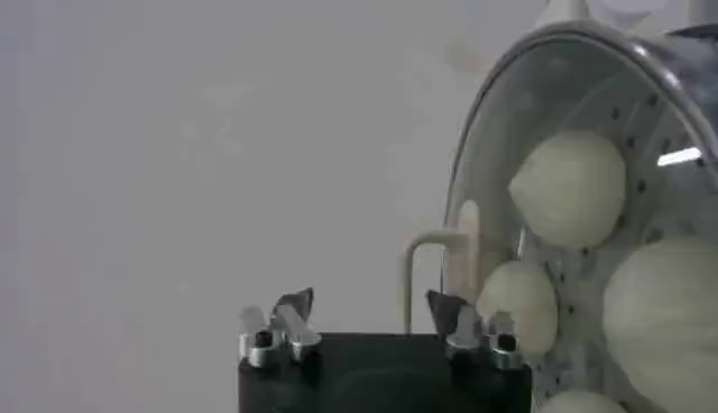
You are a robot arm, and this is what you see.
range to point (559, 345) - 11.0 in.
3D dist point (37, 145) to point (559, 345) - 28.1 in.
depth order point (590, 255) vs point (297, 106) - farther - Point (297, 106).
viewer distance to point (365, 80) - 22.3 in.
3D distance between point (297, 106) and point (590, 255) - 17.3 in.
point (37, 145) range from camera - 21.6 in.
